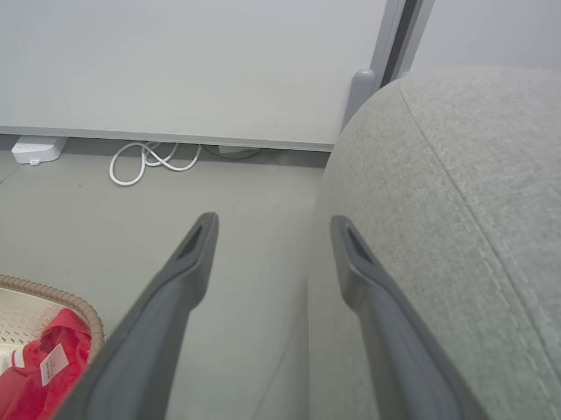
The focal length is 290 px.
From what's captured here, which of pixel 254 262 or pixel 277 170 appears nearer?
pixel 254 262

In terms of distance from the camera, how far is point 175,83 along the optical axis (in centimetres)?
52.9

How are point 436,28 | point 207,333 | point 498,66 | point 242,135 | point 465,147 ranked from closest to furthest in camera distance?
point 465,147
point 498,66
point 207,333
point 436,28
point 242,135

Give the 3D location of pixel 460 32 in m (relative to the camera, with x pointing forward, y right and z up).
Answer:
(0.463, 0.300, 0.296)

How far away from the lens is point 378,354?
65 millimetres

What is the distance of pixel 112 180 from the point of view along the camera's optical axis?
0.61 m

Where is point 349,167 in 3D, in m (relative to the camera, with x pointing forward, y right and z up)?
(0.226, 0.054, 0.034)

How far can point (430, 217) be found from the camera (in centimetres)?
13.4

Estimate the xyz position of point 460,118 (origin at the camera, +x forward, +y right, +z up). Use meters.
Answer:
(0.168, 0.107, 0.054)

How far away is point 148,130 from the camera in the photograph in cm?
60.2

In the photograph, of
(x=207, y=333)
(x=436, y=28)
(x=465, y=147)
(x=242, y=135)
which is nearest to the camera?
(x=465, y=147)

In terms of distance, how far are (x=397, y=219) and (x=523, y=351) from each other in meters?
0.08

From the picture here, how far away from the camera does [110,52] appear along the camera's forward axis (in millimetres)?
491

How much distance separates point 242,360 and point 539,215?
0.37 metres

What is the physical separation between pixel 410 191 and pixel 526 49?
549mm

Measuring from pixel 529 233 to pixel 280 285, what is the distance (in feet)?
1.27

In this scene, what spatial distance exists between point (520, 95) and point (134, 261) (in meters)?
0.52

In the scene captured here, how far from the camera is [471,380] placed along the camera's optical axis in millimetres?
90

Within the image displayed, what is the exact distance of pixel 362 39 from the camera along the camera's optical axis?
475mm

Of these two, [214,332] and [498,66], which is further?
[214,332]

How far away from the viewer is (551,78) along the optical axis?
0.20m

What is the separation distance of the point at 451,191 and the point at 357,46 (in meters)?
0.44

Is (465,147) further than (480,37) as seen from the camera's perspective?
No
